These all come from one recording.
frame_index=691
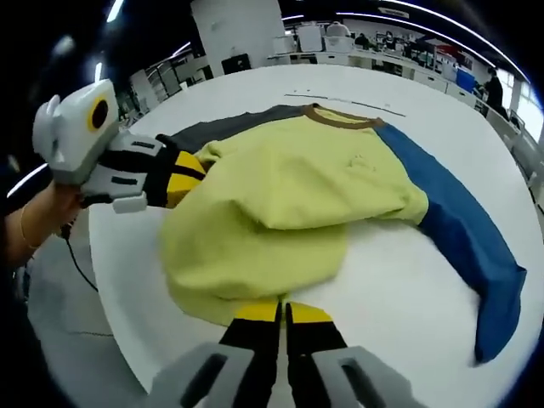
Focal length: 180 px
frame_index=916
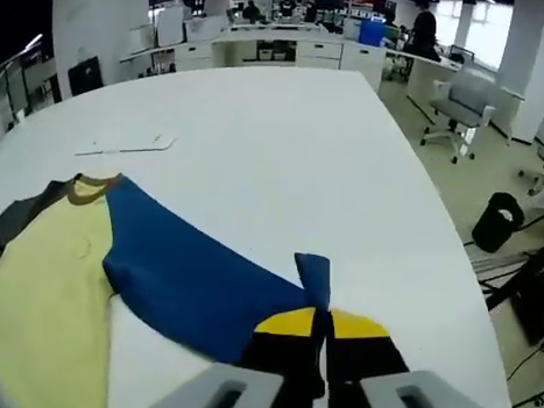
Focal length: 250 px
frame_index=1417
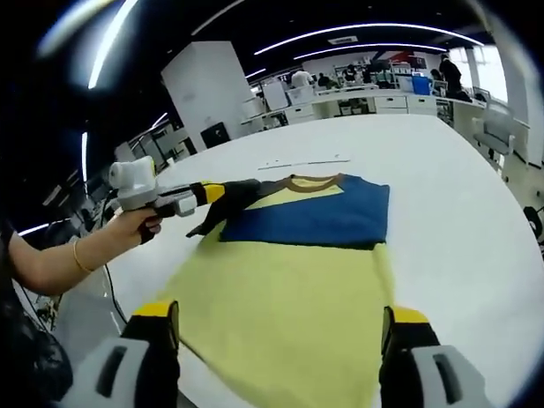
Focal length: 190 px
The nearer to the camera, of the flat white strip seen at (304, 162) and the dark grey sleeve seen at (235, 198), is the dark grey sleeve.
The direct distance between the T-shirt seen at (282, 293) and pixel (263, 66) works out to 273.4 inches.
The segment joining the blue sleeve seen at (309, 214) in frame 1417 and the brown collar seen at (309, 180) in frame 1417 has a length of 5.0 inches.
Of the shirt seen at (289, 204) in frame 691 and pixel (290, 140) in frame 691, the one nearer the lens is the shirt seen at (289, 204) in frame 691.
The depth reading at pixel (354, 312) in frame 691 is 4.3 inches.
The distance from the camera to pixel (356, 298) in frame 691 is 4.5 inches.
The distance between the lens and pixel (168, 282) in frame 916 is 8.6 inches.
